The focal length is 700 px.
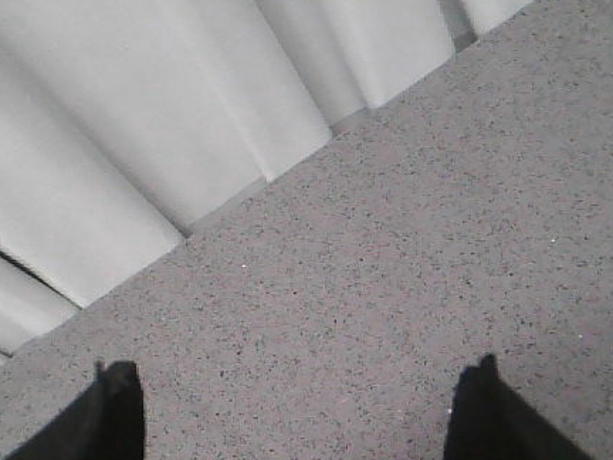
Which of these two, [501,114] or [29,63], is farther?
[501,114]

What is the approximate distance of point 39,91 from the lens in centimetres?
47.6

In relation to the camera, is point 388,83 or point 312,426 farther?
point 388,83

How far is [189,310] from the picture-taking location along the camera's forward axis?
565 mm

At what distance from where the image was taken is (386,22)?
1.809 feet

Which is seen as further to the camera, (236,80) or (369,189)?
(369,189)

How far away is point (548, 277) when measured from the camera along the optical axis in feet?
1.567

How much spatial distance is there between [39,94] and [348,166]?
0.818ft

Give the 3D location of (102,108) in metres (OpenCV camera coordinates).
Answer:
(-0.152, -0.091, 0.521)

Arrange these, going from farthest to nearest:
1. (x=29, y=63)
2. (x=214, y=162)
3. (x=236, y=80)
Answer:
(x=214, y=162) → (x=236, y=80) → (x=29, y=63)

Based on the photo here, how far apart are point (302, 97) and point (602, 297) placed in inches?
10.56

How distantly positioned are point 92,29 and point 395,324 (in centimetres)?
29.2

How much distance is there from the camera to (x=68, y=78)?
494 millimetres

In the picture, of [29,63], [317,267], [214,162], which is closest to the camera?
[29,63]

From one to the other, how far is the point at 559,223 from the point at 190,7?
0.293 meters

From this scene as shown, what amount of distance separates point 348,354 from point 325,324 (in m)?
0.030

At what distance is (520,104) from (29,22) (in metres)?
0.372

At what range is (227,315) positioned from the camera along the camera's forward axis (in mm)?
549

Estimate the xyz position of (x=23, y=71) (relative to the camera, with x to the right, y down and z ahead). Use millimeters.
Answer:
(-189, -106, 467)

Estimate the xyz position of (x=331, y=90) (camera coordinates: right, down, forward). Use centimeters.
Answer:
(2.1, -12.0, 60.0)

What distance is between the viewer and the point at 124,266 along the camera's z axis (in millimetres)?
593

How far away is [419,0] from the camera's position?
0.561m

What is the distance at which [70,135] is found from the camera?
0.499m
